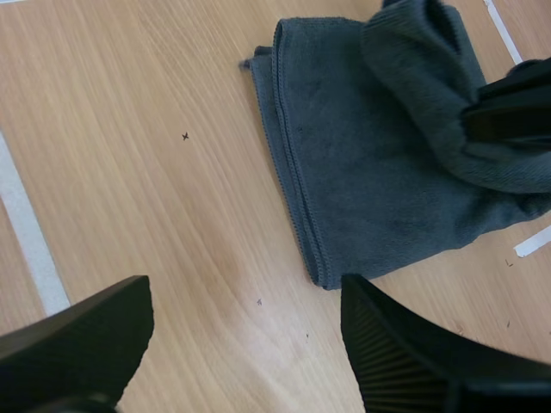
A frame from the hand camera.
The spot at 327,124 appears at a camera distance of 25.1 centimetres.
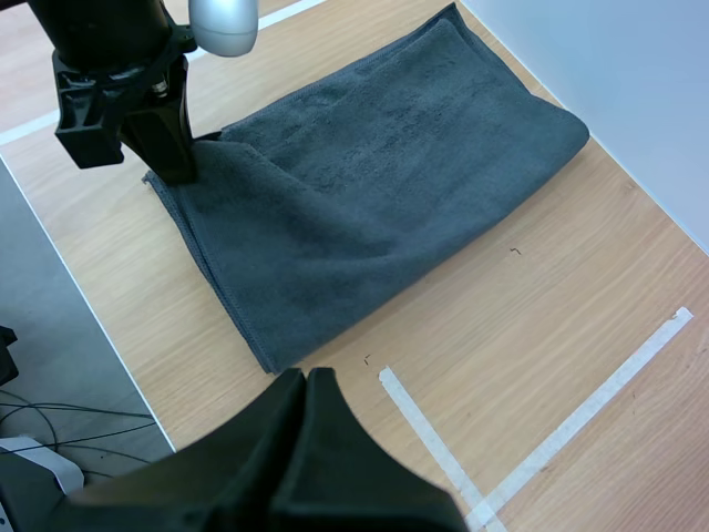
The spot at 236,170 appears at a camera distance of 33.3 centimetres.
